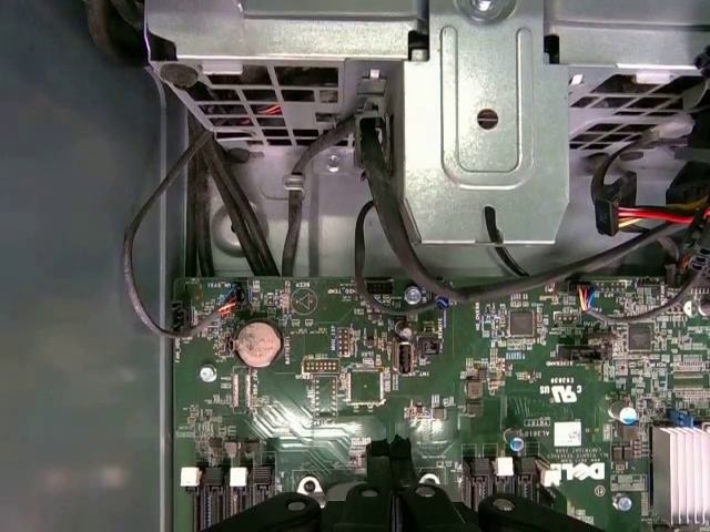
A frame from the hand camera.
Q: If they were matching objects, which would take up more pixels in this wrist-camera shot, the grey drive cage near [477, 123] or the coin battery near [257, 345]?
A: the grey drive cage
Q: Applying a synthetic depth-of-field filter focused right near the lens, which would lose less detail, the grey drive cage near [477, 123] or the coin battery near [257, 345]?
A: the grey drive cage
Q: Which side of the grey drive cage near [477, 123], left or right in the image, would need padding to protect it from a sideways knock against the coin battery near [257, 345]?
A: left
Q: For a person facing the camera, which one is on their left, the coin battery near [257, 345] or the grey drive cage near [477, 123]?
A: the grey drive cage
